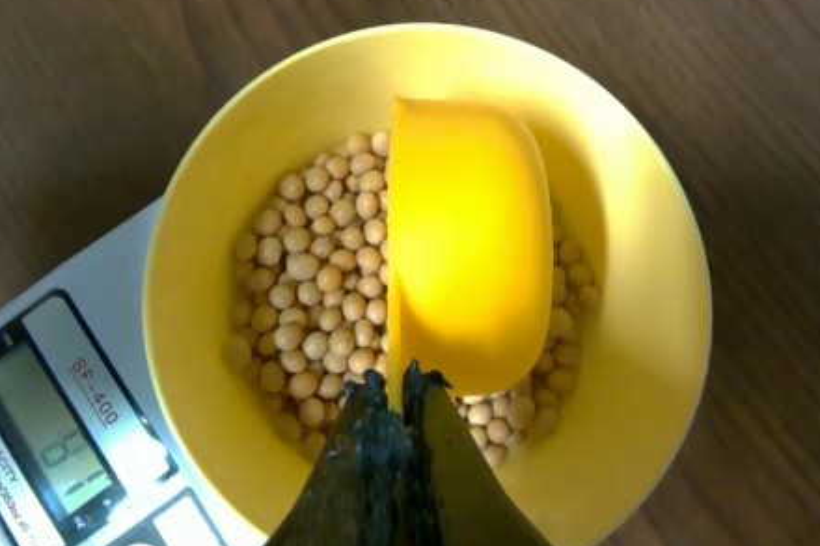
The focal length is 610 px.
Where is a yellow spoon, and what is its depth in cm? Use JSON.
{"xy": [470, 198], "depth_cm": 10.4}
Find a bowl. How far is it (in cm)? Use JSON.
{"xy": [578, 477], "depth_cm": 13.3}
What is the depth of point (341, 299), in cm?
15.8
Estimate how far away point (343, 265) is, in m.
0.159
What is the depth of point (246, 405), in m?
0.144
